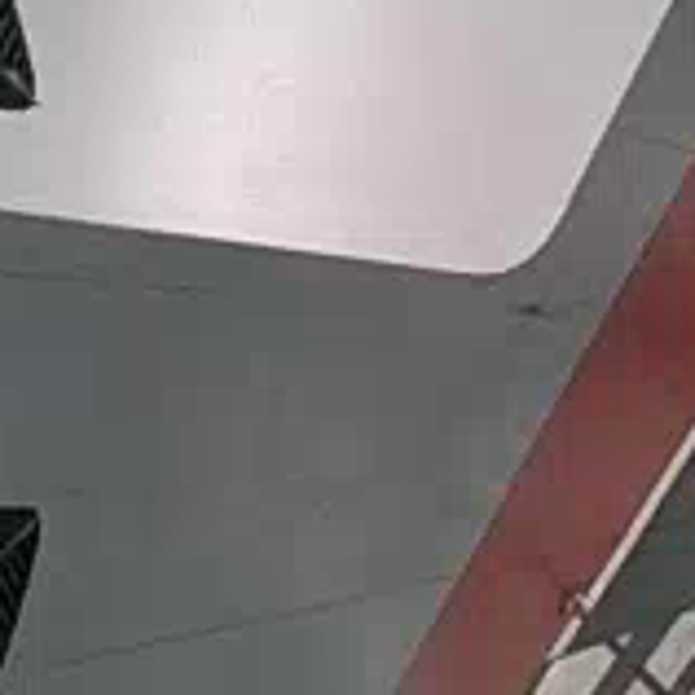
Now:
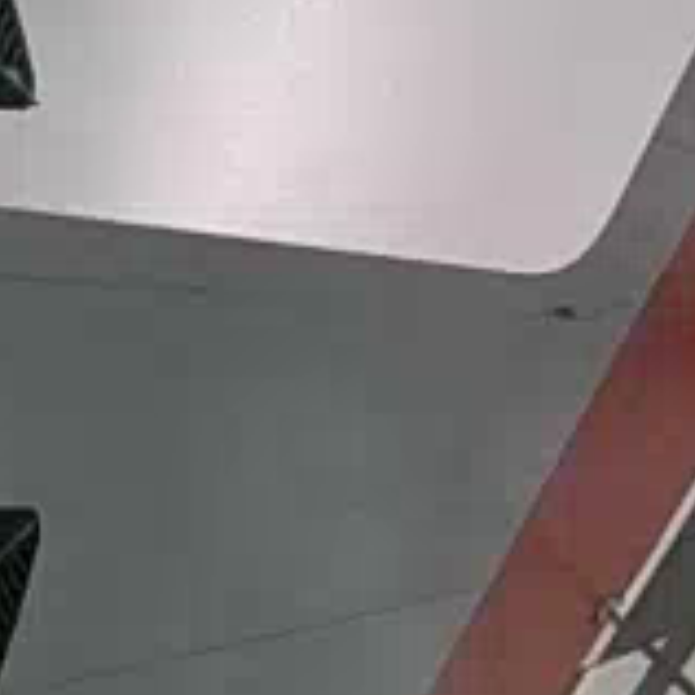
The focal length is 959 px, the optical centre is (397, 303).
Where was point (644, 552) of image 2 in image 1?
[610, 546]
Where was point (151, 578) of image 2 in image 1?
[118, 568]
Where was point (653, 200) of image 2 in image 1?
[622, 199]
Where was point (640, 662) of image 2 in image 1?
[604, 655]
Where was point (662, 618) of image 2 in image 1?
[627, 612]
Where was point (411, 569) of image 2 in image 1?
[378, 561]
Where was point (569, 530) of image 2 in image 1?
[536, 524]
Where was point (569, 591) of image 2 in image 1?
[536, 586]
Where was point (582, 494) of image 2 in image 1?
[549, 489]
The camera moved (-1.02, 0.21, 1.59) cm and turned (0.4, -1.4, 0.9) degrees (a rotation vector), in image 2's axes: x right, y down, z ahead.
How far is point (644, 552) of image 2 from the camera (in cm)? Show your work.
Same point in image 1: (610, 546)
Lens distortion: small
Corrected for the turn = (610, 546) rotated by (-0.4, 1.4, -0.9) degrees = (639, 551)
Parallax in x = 639 - 644 = -5 px, too small to triangulate
Depth by eye ~ 301.4 cm
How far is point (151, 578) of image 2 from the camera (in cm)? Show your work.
Same point in image 1: (118, 568)
Lens distortion: small
Corrected for the turn = (118, 568) rotated by (-0.4, 1.4, -0.9) degrees = (147, 578)
Parallax in x = 147 - 151 = -4 px, too small to triangulate
Depth by eye ~ 164.0 cm
